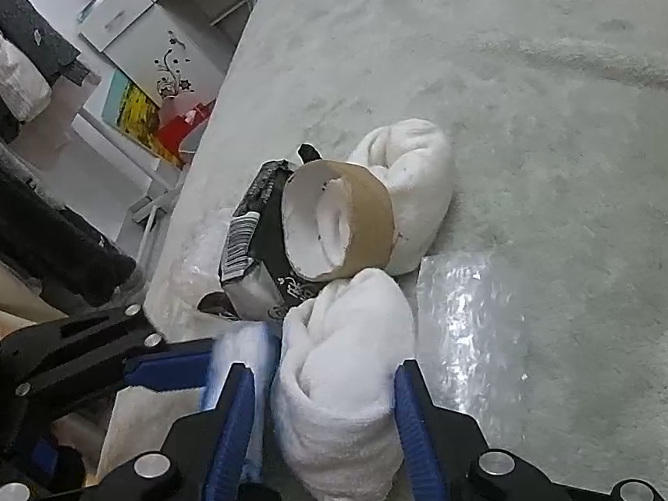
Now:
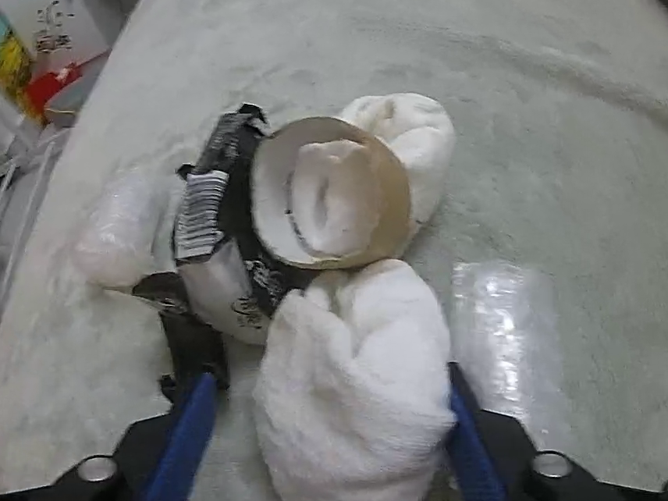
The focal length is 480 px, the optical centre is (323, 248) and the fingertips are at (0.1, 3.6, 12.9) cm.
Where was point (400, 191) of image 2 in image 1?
[380, 213]
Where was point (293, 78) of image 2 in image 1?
[354, 108]
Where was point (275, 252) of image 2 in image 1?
[299, 270]
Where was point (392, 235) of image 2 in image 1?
[369, 250]
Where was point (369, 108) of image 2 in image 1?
[378, 140]
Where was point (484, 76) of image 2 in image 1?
[509, 79]
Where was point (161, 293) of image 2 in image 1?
[218, 308]
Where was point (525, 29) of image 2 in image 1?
[550, 21]
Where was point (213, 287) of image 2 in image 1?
[252, 301]
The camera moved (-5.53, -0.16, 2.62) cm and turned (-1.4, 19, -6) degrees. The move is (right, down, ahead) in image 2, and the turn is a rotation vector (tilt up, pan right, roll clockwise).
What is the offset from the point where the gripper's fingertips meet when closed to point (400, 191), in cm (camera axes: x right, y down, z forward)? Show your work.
Match in image 1: (380, 213)
Lens distortion: small
Corrected for the turn = (380, 213) rotated by (1.4, -19, 6) degrees = (223, 198)
Parallax in x = 223 − 400 = -177 px
Pixels from centre = 223 − 323 = -100 px
Depth = (focal length × move right − pixels from centre × move ahead) / parallax = (480 × (-5.53) − (-100) × 2.62) / (-177) = (-2654.4 − (-262)) / (-177) = -2392.4 / (-177) = 13.5 cm
Right of the camera = (x − centre x) × depth / focal length = (400 − 323) × 13.5 / 480 = 2.2 cm
Down from the camera = (y − centre y) × depth / focal length = (191 − 248) × 13.5 / 480 = -1.6 cm
From the fingertips = (right, down, depth) − fingertips = (2.2, -1.6, 13.5) − (0.1, 3.6, 12.9) = (2.1, -5.2, 0.6) cm
Between the fingers? no
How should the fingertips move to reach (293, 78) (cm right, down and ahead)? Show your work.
Match in image 1: (354, 108)
Lens distortion: small
Corrected for the turn = (354, 108) rotated by (1.4, -19, 6) degrees = (208, 86)
Parallax in x = 208 − 293 = -85 px
Pixels from centre = 208 − 323 = -115 px
Depth = (focal length × move right − pixels from centre × move ahead) / parallax = (480 × (-5.53) − (-115) × 2.62) / (-85) = (-2654.4 − (-301.3)) / (-85) = -2353.1 / (-85) = 27.7 cm
Right of the camera ≈ -1.8 cm
Down from the camera ≈ -10.3 cm
From the fingertips = (right, down, depth) − fingertips = (-1.8, -10.3, 27.7) − (0.1, 3.6, 12.9) = (-1.9, -13.9, 14.8) cm
Between the fingers? no
